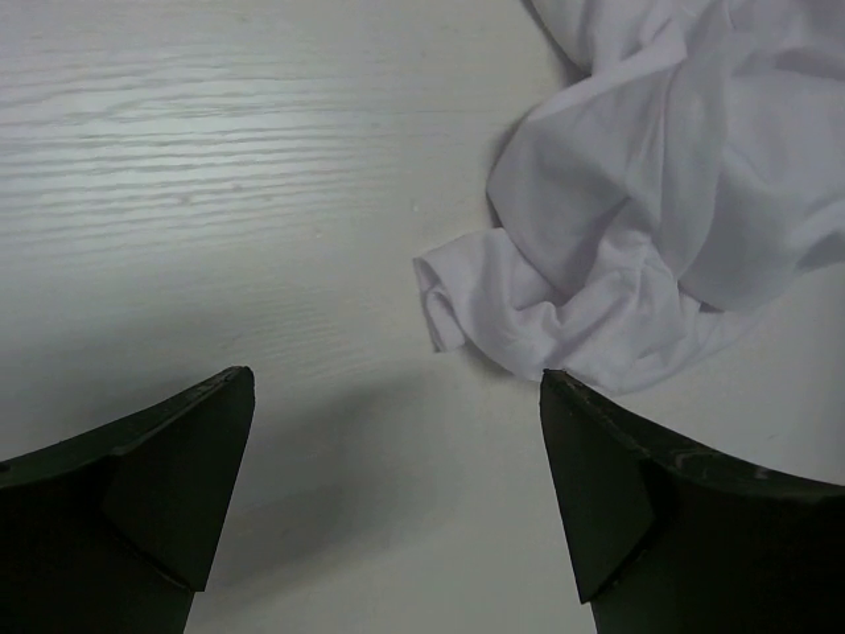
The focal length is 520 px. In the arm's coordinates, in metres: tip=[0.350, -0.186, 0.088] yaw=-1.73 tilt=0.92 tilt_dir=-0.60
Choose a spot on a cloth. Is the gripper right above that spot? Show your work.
Cloth: pixel (670, 190)
Spot straight below the gripper: (316, 350)
Gap right in the image ≈ 0.108 m
Gap up in the image ≈ 0.061 m
Image right, in the arm's axes = (cos(yaw), sin(yaw)) = (cos(-1.73), sin(-1.73)) = (-0.159, -0.987)
Image up, in the arm's axes = (-sin(yaw), cos(yaw)) = (0.987, -0.159)
Move = gap right × image right + gap up × image up = 0.108 × (-0.159, -0.987) + 0.061 × (0.987, -0.159) = (0.043, -0.116) m
Goal = tip + move = (0.350, -0.186) + (0.043, -0.116) = (0.393, -0.302) m
Distance to move = √(0.043² + (-0.116)²) = 0.124 m
Lined up (within 0.02 m)? 0.124 ≥ 0.02, so no
